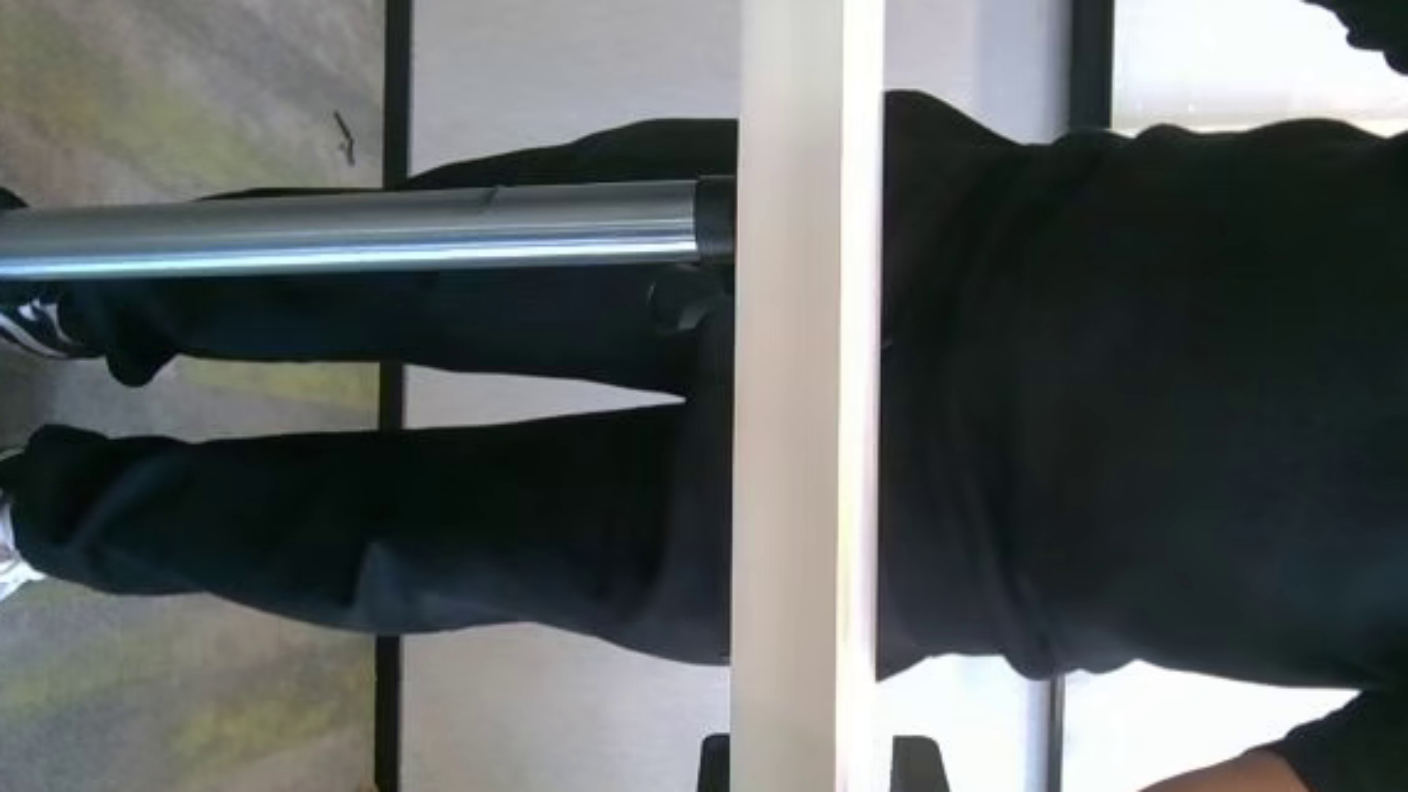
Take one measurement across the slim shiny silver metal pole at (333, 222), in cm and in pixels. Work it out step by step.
Physical size ≈ 2.6 cm
Opposite edges: (333, 196), (335, 270)
Size in pixels = √((335 - 333)² + (270 - 196)²) = 74 px
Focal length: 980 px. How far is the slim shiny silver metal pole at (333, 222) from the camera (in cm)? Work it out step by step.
Distance from the camera = focal length · physical size / size in pixels = 980 · 2.6 / 74 = 34.4 cm
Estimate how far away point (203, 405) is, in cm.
108.8
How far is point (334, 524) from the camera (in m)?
0.715
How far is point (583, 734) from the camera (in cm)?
141.5
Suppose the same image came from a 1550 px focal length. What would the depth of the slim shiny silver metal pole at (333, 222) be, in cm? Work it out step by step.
Distance from the camera = focal length · physical size / size in pixels = 1550 · 2.6 / 74 = 54.5 cm
